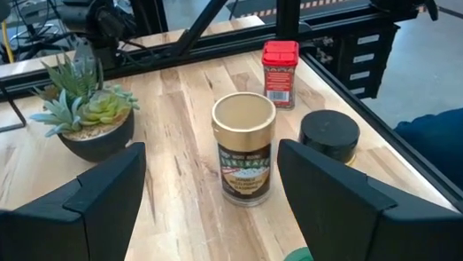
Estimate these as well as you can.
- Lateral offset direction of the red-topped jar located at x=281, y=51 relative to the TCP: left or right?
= right
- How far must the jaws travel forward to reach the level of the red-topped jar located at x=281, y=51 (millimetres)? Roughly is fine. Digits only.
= 304
